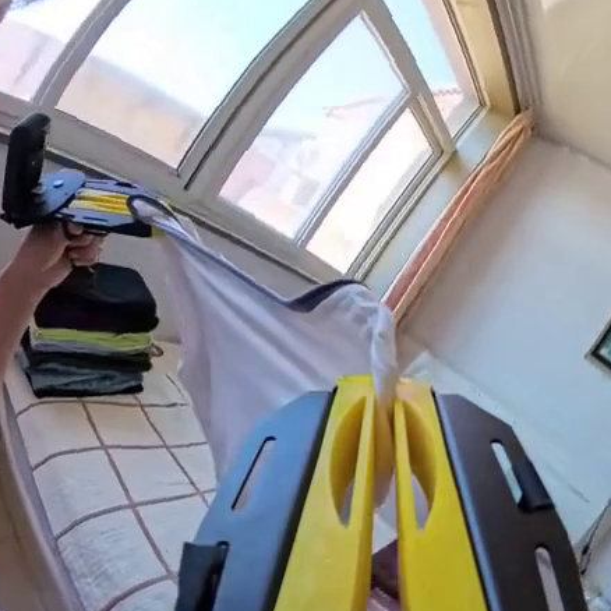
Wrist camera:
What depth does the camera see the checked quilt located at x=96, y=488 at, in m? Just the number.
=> 0.77
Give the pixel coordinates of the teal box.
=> teal box not visible
